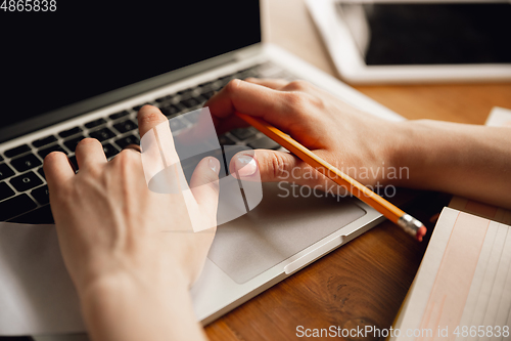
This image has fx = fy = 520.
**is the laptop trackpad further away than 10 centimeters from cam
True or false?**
true

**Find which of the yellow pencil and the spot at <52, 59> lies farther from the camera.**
the spot at <52, 59>

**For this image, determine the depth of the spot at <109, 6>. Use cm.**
~41.5 centimeters

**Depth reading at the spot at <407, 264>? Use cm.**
~33.2 centimeters

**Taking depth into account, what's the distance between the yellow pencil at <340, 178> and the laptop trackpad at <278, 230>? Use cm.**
~5.2 centimeters

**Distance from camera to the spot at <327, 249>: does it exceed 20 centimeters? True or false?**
true

